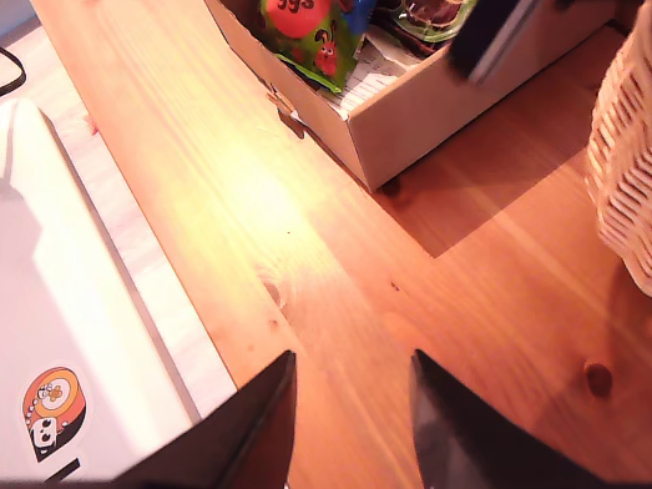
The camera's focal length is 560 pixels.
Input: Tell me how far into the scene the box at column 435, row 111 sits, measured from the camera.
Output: 0.329 metres
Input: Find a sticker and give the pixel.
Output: column 55, row 414
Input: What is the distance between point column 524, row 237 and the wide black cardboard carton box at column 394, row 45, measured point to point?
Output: wide black cardboard carton box not visible
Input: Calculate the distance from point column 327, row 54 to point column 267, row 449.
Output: 0.337 metres
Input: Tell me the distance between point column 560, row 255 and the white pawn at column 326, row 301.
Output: not found
